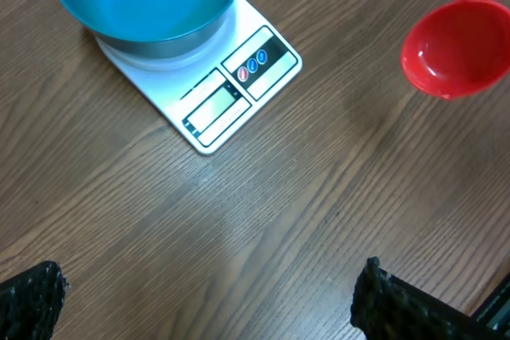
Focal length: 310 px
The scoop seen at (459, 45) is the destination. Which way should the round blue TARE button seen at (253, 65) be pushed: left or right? right
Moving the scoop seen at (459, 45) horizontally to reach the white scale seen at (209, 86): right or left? left
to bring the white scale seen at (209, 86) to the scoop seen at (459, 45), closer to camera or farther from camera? closer
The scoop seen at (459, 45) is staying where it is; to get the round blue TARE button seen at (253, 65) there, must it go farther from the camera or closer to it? closer
